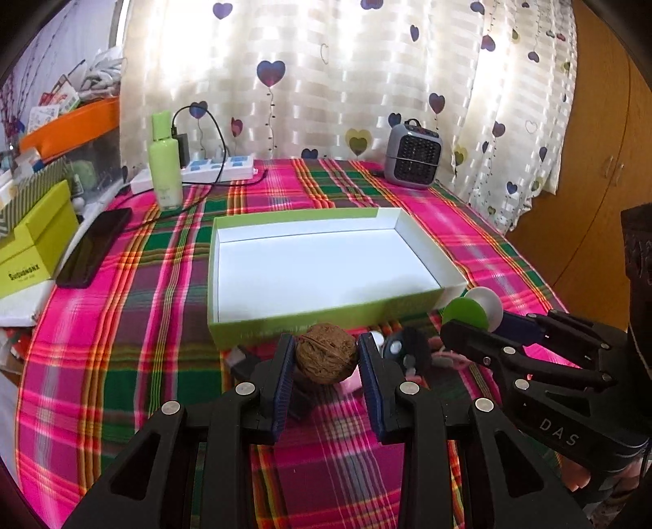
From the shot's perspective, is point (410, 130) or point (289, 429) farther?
point (410, 130)

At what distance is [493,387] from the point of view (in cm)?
17.6

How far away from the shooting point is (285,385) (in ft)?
0.28

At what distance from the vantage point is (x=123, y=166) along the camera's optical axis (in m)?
0.39

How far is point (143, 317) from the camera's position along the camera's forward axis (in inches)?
7.35

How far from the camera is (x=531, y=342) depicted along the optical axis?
11.8 cm

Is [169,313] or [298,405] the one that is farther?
[169,313]

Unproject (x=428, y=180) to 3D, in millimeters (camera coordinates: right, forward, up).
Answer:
(212, 460, 200)

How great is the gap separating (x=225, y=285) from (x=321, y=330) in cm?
15.1

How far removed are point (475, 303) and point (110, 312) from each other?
12.08 inches

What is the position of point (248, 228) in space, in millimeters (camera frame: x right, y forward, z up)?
(-87, 271, 54)

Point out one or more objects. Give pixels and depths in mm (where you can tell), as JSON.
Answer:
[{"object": "open green-and-white box", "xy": [310, 321]}, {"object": "grey heater", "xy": [413, 156], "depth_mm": 428}, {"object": "green bottle", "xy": [165, 162], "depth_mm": 271}, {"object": "wooden cabinet", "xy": [603, 182]}, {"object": "brown walnut", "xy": [324, 353], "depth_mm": 103}, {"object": "plaid cloth", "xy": [122, 325], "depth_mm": 175}]

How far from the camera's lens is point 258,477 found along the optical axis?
0.12 meters

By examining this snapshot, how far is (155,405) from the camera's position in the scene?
0.13 m

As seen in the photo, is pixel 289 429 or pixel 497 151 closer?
pixel 289 429

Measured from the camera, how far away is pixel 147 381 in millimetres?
146

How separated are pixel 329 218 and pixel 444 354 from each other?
199 mm

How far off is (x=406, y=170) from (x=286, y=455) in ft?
1.60
